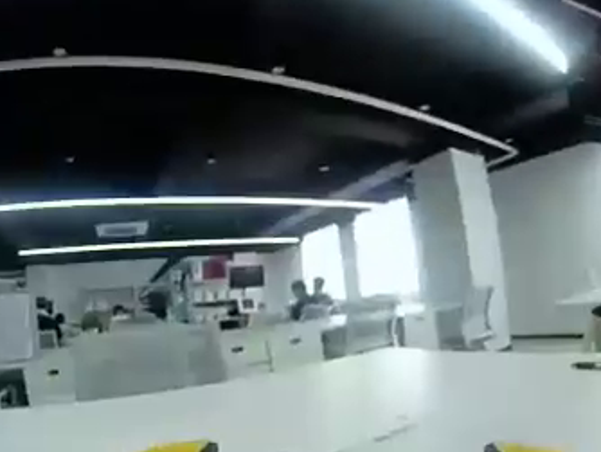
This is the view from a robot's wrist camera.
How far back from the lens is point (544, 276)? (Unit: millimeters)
It's about 4449 millimeters away.
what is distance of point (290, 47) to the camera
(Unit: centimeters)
Its depth is about 292.9 centimeters.
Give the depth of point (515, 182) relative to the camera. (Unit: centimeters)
Around 500.9 centimeters.
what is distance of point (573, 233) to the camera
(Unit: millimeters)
It's roughly 4238 millimeters from the lens.
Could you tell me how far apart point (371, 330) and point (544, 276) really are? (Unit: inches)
Approximately 115.7 inches.
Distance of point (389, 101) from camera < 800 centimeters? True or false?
true
